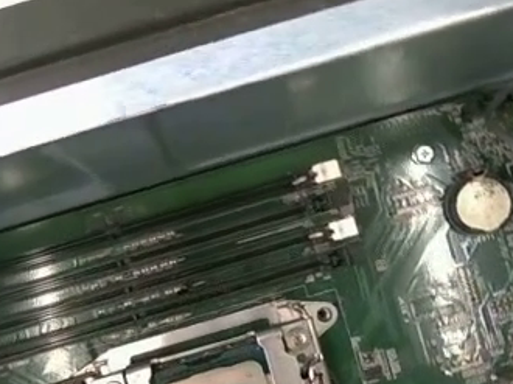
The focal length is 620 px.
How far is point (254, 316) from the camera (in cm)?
22.6
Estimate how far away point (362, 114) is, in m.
0.211
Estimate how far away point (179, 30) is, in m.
0.081
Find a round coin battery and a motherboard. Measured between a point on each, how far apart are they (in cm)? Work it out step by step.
Round coin battery: at (476, 204), depth ~ 22.2 cm
Motherboard: at (450, 355), depth ~ 22.7 cm
Difference in the image plane ~ 5.6 cm
Depth difference = 22.7 - 22.2 = 0.5 cm
Total distance = sqrt(difference in the image plane**2 + depth difference**2) = sqrt(5.6**2 + 0.5**2) = 5.6 cm
